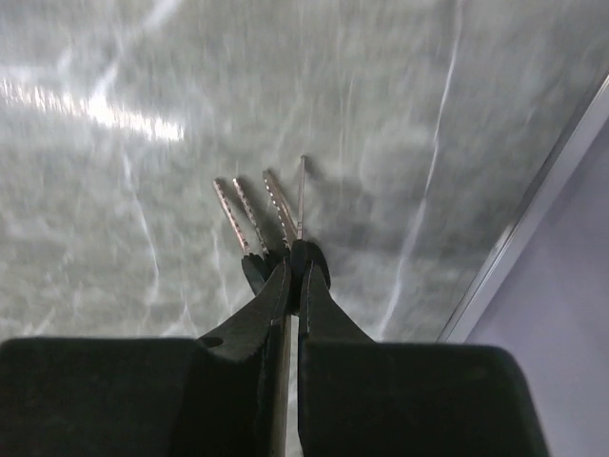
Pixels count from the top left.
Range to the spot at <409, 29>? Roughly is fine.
~5 inches
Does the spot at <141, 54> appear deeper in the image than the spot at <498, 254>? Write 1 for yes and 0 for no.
0
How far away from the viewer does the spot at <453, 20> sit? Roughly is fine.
~5 inches
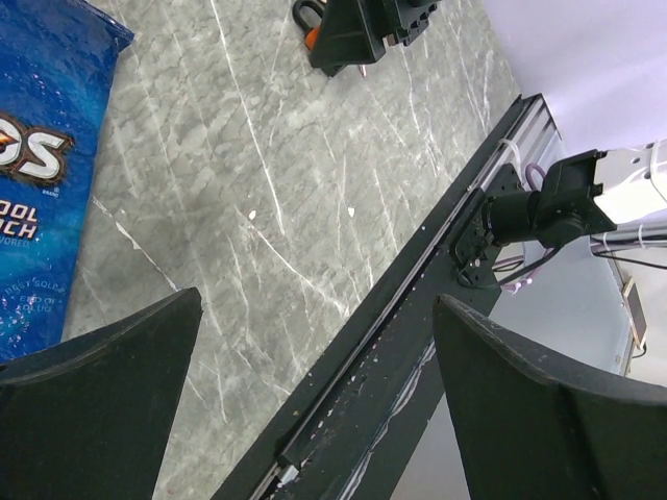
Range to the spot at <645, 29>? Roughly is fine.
~22 inches
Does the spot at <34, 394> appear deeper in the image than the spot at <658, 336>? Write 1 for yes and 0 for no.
0
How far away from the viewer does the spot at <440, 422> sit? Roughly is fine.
~18 inches
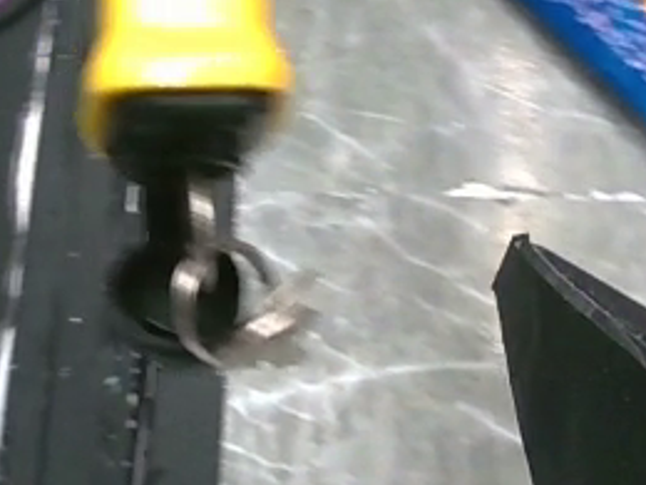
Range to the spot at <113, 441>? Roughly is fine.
~17 inches
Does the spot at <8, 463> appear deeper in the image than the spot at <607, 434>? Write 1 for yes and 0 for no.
1
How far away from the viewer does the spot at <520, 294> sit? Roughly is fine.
~6 inches
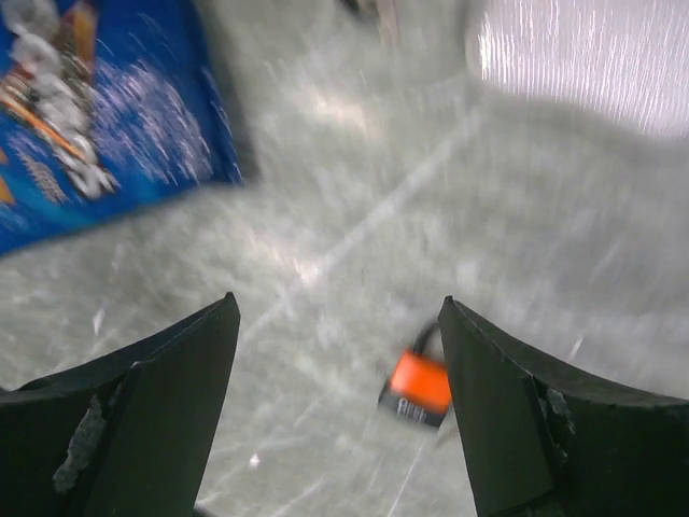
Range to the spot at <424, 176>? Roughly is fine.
~11 inches
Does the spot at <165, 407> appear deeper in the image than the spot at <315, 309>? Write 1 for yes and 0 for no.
0
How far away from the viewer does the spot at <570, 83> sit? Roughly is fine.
~9 inches
